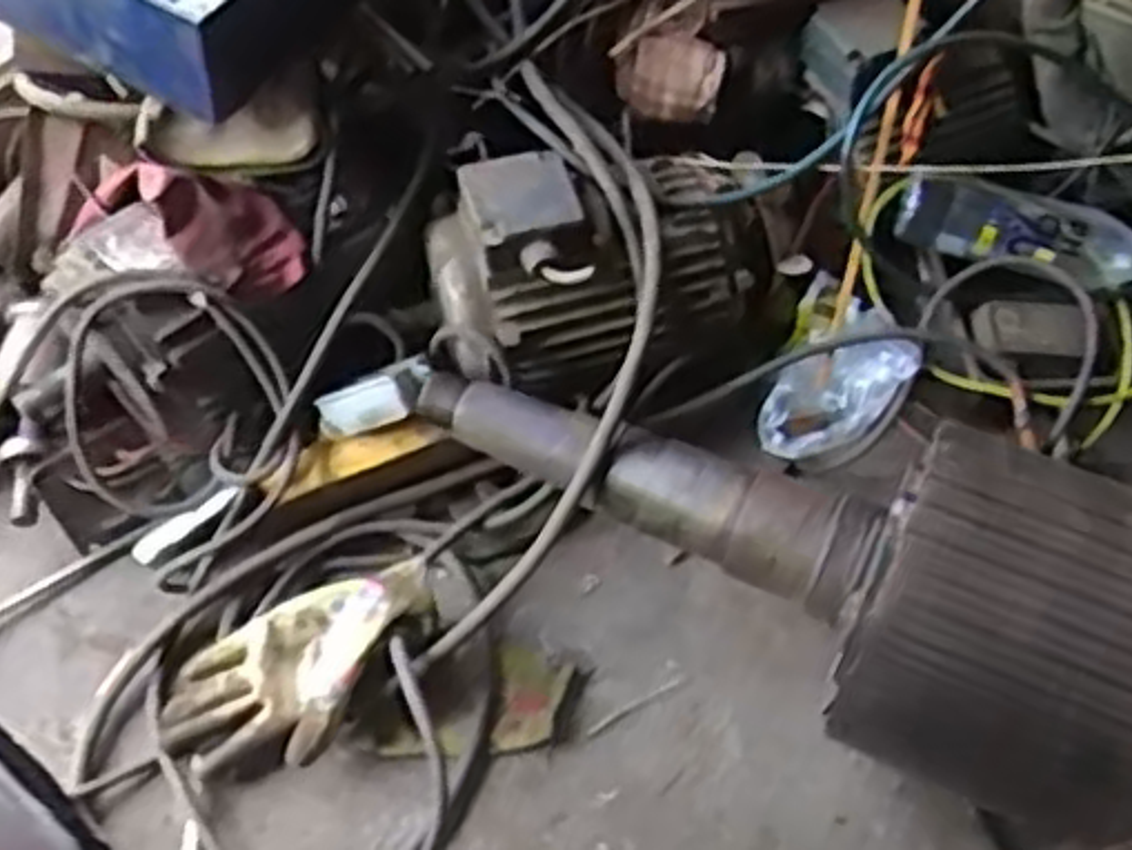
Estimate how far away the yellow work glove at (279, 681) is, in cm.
90.4
